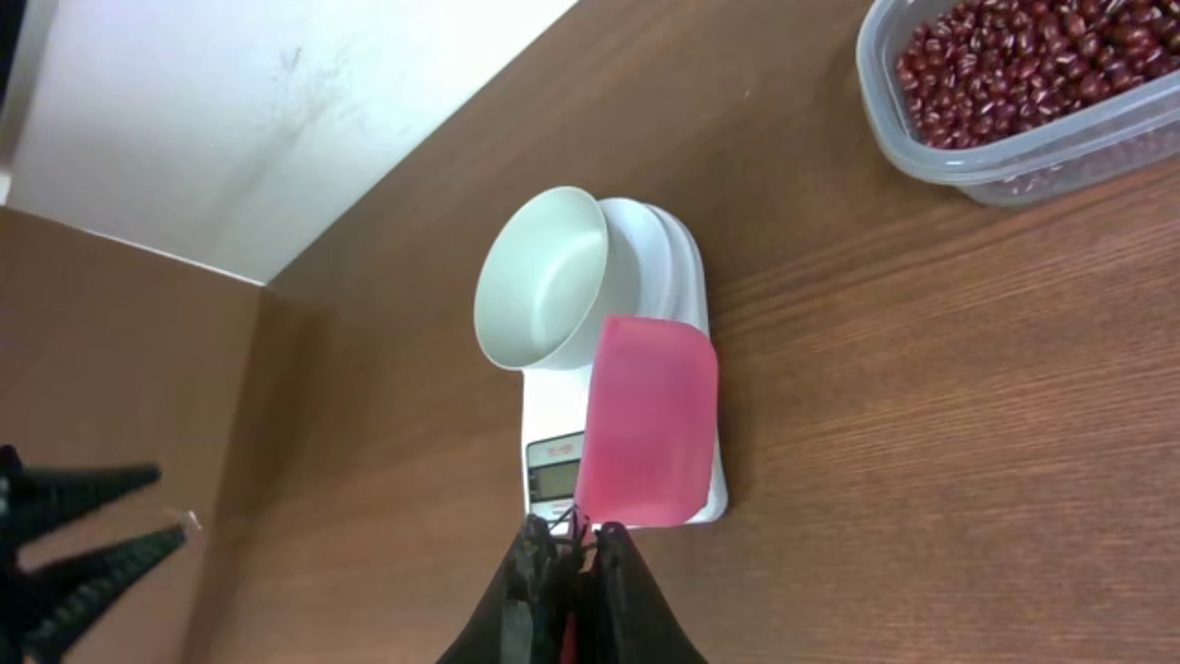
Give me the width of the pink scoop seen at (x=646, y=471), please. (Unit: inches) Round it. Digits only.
1
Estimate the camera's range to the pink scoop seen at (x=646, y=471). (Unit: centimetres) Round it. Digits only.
11
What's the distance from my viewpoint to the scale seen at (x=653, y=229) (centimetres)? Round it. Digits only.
38
